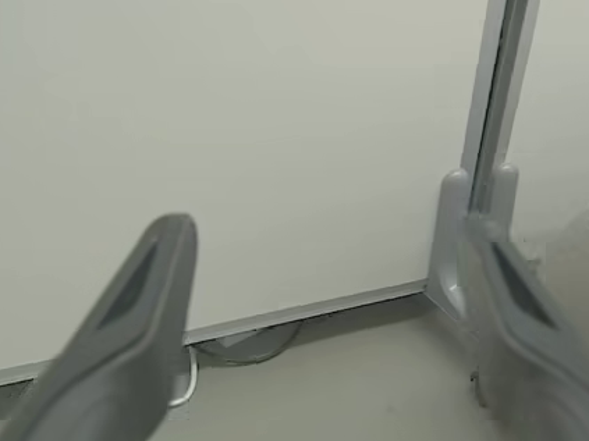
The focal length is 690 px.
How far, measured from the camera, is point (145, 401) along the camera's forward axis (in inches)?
3.35

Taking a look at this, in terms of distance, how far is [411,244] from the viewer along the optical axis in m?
0.876

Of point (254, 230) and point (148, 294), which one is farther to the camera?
point (254, 230)

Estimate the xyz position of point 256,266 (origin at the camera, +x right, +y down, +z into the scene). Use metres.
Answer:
(-0.043, 0.052, 0.801)

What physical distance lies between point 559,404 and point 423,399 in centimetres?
79.9

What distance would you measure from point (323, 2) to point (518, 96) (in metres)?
0.300

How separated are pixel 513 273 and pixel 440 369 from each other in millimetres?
827

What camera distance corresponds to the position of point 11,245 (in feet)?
2.228

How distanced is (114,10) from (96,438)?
59.2 cm

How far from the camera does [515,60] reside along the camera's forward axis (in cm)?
79.6

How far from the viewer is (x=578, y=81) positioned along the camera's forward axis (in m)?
0.849

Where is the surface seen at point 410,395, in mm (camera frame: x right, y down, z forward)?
(142, 214, 831)

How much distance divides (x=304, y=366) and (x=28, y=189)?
40.2cm

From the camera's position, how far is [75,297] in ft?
2.391

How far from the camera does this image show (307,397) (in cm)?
82.8

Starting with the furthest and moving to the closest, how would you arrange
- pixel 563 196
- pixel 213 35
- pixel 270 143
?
1. pixel 563 196
2. pixel 270 143
3. pixel 213 35

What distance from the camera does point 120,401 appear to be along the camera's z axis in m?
0.078

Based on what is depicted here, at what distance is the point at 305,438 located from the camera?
2.524 feet

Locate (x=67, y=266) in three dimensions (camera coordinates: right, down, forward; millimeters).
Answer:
(-230, 46, 712)

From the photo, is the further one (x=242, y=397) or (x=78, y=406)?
(x=242, y=397)

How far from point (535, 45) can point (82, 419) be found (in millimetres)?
824

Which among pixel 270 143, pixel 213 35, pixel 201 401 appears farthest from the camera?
pixel 201 401
